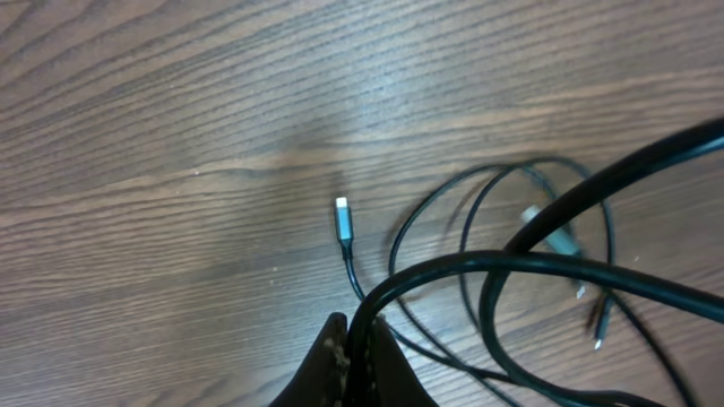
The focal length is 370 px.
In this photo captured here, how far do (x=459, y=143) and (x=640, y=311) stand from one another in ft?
0.704

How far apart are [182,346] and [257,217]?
11.8 cm

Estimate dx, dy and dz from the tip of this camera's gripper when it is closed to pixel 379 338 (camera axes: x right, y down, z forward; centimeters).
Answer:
(0.4, -0.5, -1.8)

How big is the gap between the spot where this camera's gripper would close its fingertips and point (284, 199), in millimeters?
181

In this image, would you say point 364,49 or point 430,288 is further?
point 430,288

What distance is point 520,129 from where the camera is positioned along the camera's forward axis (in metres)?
0.266

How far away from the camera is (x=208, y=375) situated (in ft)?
0.937

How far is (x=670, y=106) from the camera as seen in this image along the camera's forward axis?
27.1 cm

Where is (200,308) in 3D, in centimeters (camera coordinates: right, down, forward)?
(-12.2, 7.8, 27.4)

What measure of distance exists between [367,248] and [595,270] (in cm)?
20.5

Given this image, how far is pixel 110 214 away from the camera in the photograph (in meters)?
0.256

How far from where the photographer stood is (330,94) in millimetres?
252

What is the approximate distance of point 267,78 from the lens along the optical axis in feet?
0.809

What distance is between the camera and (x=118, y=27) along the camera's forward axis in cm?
23.4

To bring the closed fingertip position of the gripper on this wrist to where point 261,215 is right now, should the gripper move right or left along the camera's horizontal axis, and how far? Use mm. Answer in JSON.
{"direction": "left", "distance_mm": 72}

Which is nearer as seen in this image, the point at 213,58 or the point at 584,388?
the point at 213,58

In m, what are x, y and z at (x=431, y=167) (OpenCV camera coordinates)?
(0.049, -0.027, 0.267)

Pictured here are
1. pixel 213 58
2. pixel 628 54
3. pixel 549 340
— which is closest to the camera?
pixel 213 58

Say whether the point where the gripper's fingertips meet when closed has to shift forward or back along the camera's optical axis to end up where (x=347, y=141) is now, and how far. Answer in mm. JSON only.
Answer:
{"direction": "forward", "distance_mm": 164}

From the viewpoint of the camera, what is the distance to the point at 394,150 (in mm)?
263

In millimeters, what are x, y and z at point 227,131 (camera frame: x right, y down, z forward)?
(-93, -50, 251)

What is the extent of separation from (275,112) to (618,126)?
0.251 metres

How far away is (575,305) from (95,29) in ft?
1.318

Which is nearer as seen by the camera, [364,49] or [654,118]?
[364,49]

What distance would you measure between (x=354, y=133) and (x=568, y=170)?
16.3cm

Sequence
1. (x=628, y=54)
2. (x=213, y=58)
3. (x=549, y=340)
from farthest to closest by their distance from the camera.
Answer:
(x=549, y=340) → (x=628, y=54) → (x=213, y=58)

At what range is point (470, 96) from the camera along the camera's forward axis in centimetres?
25.9
